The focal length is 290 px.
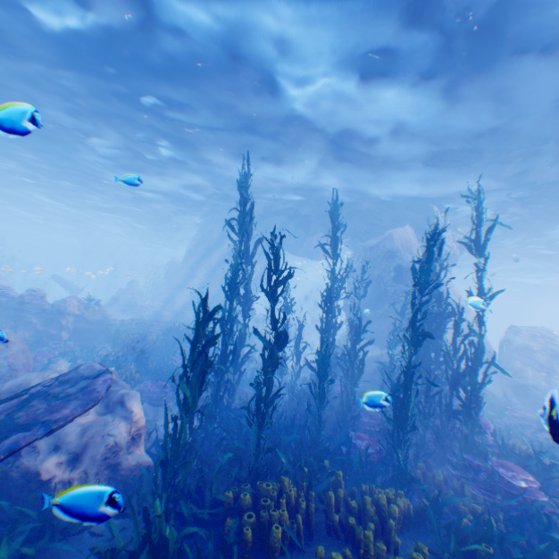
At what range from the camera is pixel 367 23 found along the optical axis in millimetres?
8189

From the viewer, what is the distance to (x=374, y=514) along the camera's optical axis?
16.0 feet

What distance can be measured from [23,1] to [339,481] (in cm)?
1619

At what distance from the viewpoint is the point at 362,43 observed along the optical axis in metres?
8.79

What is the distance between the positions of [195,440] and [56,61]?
592 inches

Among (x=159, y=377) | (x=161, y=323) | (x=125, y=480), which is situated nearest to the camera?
(x=125, y=480)

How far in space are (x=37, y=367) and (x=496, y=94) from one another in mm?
20915

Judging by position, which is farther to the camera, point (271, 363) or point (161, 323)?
point (161, 323)

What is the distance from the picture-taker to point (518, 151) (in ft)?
41.4

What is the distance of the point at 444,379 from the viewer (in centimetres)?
1085

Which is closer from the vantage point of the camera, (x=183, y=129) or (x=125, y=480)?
(x=125, y=480)

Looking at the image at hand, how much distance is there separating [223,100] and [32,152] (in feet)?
56.7

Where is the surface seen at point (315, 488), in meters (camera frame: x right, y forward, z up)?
(0.69, 5.45, -3.99)

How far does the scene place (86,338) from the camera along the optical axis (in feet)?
51.9

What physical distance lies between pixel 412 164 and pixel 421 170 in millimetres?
764

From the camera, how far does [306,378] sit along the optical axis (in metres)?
17.7

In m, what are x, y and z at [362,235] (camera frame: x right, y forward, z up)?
(5.77, 19.90, 3.09)

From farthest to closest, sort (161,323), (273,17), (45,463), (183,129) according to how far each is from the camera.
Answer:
(161,323)
(183,129)
(273,17)
(45,463)

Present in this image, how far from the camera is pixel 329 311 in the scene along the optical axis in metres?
9.64

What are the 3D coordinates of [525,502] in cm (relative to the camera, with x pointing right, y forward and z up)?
(510, 591, -461)

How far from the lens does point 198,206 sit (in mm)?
27009

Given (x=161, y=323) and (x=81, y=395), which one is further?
(x=161, y=323)

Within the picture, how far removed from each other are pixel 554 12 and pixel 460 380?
31.8 ft
